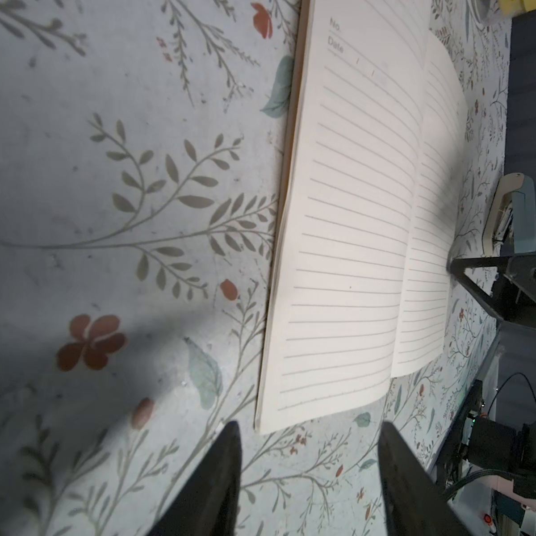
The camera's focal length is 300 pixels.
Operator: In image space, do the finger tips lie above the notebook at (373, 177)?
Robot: no
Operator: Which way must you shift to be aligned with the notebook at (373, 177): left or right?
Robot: right
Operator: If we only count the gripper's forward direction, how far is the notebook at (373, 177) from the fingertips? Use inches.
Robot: 4.8
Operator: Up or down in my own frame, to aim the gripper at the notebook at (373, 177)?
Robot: up
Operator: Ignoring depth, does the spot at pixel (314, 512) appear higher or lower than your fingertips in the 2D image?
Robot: lower
